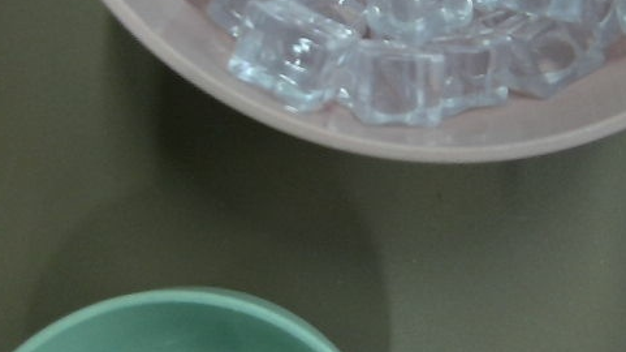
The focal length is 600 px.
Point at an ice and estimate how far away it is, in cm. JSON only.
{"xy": [289, 51], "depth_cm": 15.4}
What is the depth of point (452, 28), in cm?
17.1
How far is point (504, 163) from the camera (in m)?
0.235
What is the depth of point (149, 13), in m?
0.141
